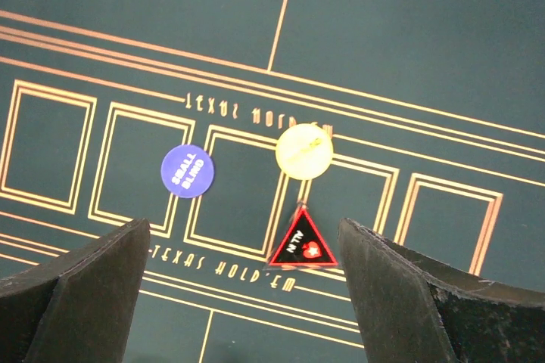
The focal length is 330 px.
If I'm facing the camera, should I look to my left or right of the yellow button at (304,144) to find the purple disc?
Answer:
Right.
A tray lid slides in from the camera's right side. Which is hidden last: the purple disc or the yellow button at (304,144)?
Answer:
The purple disc.
